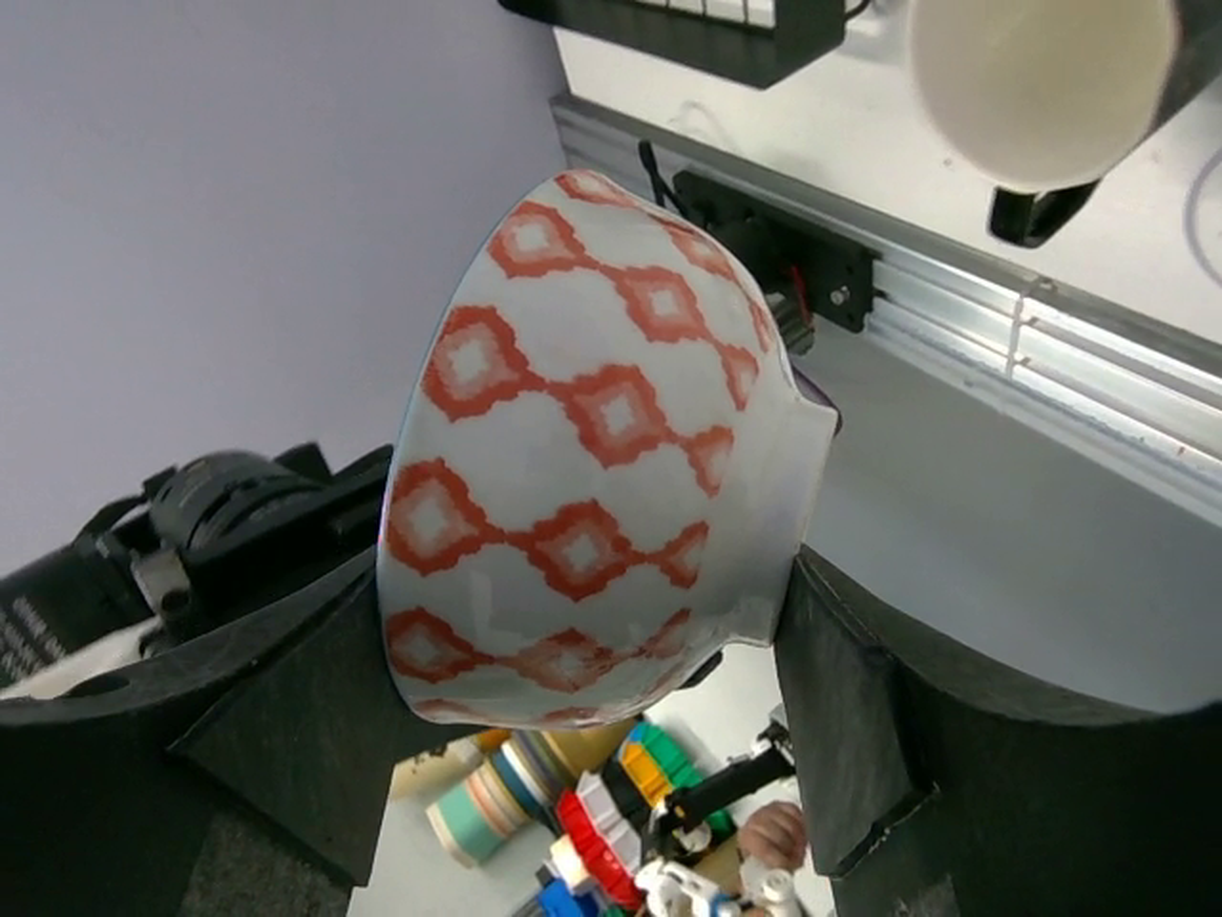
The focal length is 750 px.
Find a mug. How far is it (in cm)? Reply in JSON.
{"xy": [613, 447], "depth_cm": 10.3}
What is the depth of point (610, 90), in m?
0.63
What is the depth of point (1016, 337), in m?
0.43
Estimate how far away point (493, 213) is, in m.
0.75
